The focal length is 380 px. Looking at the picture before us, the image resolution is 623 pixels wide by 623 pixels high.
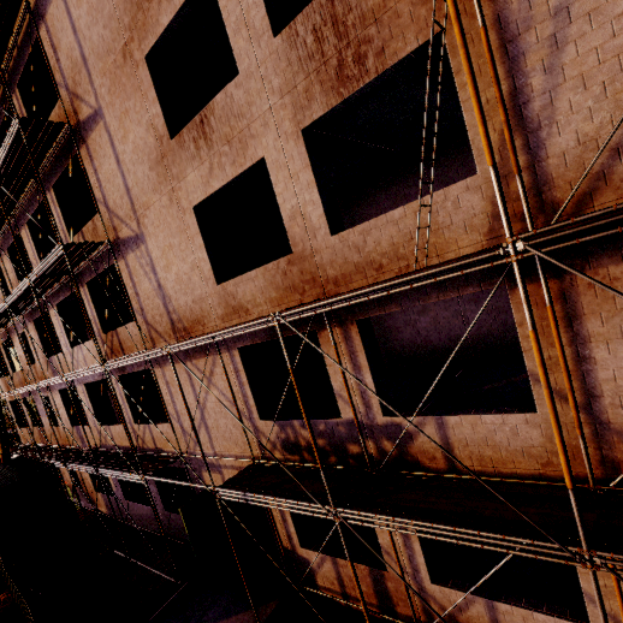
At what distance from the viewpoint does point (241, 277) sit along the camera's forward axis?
9.98 meters

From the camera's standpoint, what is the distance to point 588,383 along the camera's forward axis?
19.5ft

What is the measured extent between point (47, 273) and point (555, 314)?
1645 centimetres

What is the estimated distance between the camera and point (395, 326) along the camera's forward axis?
54.3 feet

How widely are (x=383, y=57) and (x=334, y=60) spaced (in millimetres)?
969

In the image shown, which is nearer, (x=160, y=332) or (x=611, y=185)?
(x=611, y=185)

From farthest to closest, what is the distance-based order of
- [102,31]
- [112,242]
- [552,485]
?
1. [112,242]
2. [102,31]
3. [552,485]

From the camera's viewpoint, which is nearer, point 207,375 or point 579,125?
point 579,125

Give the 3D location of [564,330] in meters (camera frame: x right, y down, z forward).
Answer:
(3.82, 0.31, 6.00)

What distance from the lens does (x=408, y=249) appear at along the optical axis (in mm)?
7214

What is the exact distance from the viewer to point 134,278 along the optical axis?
43.2ft

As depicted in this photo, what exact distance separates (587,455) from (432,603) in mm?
5339

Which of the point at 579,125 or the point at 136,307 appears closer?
the point at 579,125

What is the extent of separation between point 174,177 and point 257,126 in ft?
10.8

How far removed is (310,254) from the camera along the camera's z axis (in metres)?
8.53

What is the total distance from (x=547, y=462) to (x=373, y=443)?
333 cm

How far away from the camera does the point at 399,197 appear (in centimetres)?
1540

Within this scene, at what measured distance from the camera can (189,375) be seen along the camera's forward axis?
12.4 metres

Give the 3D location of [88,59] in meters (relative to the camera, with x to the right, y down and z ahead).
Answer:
(-6.79, -7.58, 12.01)

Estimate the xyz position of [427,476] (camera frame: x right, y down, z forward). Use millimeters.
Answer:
(2321, 3355, 7621)

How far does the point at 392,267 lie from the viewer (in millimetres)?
7463

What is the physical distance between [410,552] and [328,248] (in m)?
7.09

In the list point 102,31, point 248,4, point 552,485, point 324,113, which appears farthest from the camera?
point 102,31
